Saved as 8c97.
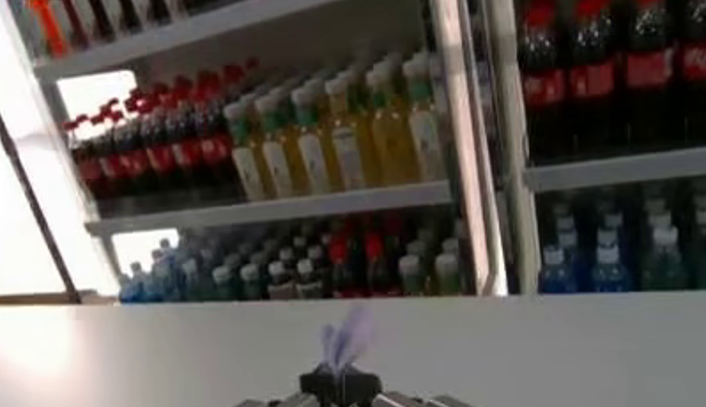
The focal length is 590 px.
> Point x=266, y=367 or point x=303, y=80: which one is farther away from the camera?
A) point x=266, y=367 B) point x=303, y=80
B)
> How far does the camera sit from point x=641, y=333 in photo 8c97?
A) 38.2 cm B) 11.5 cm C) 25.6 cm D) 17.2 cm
A)
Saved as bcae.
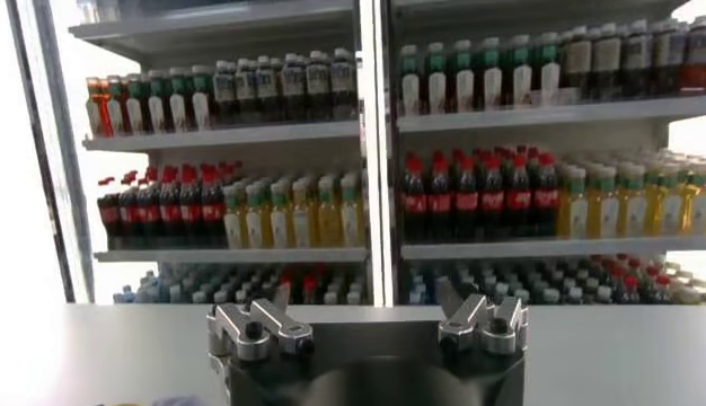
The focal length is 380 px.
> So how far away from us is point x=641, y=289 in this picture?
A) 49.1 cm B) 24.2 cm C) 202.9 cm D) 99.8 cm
D)
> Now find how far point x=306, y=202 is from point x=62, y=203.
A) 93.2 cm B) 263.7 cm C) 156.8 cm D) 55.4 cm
C)
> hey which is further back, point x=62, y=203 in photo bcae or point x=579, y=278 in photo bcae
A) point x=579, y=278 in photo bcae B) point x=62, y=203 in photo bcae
B)
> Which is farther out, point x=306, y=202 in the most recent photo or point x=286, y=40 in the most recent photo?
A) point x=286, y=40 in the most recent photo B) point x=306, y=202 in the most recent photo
A)
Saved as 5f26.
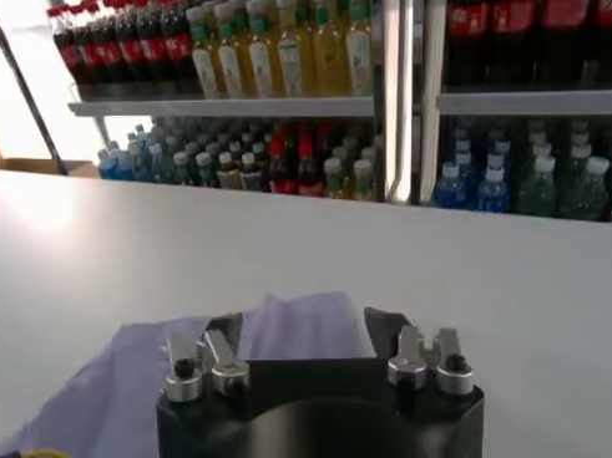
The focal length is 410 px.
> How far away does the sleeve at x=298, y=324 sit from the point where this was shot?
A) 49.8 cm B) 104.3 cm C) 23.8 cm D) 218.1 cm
C)
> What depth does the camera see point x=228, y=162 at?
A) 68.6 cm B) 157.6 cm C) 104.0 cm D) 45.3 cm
C)
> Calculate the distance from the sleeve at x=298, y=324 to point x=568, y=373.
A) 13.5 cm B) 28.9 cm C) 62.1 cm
A)
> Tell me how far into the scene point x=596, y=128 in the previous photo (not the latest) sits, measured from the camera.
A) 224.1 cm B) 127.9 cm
B)
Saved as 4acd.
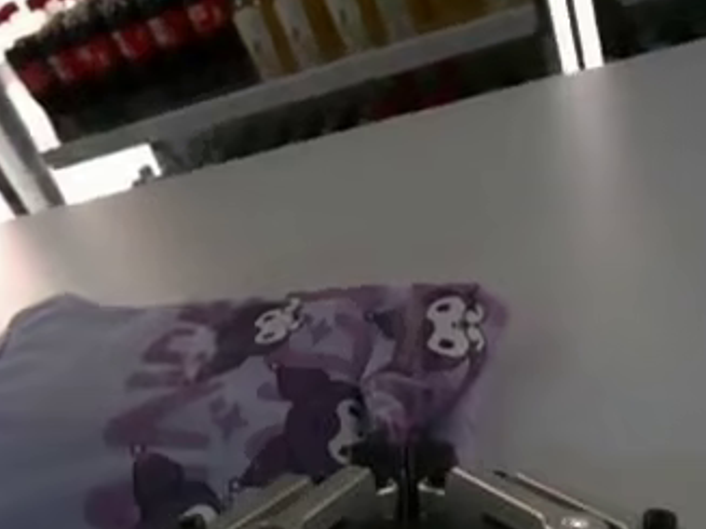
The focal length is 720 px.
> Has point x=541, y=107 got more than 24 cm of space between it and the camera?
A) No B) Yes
B)
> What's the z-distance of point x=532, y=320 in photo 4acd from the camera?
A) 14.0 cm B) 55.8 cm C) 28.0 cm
C)
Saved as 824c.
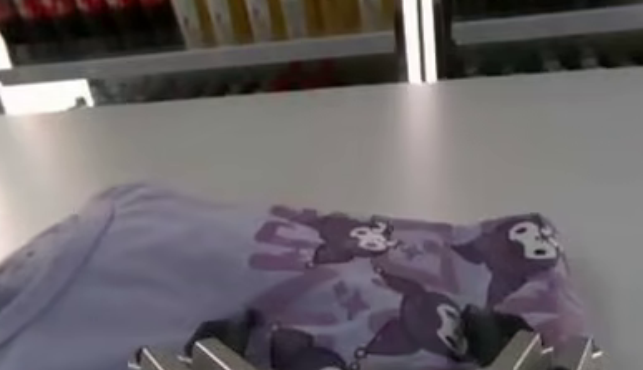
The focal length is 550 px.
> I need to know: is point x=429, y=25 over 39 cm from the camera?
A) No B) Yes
B)
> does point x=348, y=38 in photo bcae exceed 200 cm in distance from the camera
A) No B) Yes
A)
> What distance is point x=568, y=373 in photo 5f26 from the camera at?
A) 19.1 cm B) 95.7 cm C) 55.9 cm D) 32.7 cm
A)
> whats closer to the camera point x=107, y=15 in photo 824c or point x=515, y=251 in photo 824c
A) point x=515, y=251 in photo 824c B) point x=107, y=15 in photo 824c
A)
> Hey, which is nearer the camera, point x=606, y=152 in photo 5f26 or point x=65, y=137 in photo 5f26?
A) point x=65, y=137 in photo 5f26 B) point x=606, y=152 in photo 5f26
B)
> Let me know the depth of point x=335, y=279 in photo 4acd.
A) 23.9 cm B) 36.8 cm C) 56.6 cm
B)
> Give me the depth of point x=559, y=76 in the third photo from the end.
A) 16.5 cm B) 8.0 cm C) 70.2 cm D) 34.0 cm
C)
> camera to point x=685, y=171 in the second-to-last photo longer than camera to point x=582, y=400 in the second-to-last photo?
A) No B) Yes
B)
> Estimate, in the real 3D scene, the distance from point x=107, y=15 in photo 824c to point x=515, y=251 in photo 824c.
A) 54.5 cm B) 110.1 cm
B)
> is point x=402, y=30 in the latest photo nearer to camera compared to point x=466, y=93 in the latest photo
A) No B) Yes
A)
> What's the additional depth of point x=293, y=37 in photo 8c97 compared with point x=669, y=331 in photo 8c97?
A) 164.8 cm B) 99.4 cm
B)
